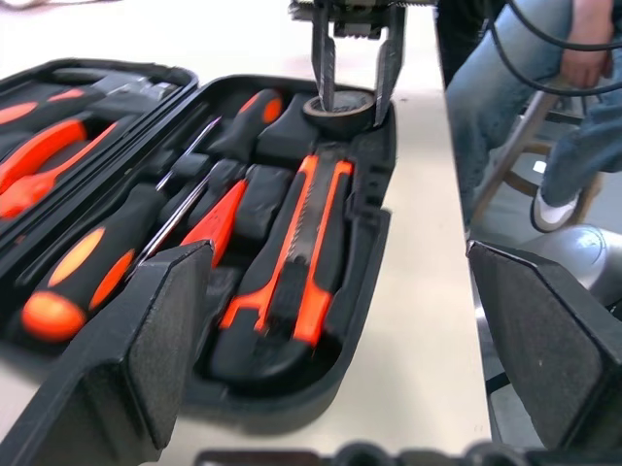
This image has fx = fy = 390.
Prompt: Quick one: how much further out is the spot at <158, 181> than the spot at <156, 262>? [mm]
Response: About 138 mm

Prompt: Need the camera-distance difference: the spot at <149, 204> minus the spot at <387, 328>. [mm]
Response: About 34 mm

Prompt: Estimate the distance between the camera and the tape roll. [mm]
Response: About 259 mm

